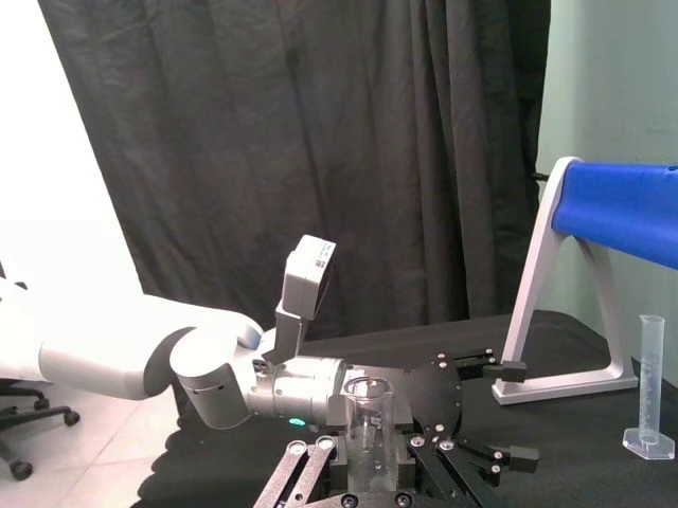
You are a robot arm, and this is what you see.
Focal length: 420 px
What's the z-distance of the surface at (40, 485) from the camera? [centimeters] Leave out the unit.
Answer: 157.9
Taking 64 cm as the threshold, is the surface at (386, 232) beyond it from the camera? Write 1 for yes and 0 for no.
Answer: 1
camera to the surface at (638, 18) distance pls
[centimeters] Leave out the unit.
Answer: 79.5
Depth estimate for the surface at (593, 184), please. [centimeters] Leave out the unit.
Answer: 38.1
What distance separates the surface at (311, 153) from the camera? [centimeters] Leave out the unit.
Answer: 114.9
The surface at (129, 119) further away than the surface at (10, 250)? Write 1 for yes and 0 for no.
Answer: 0
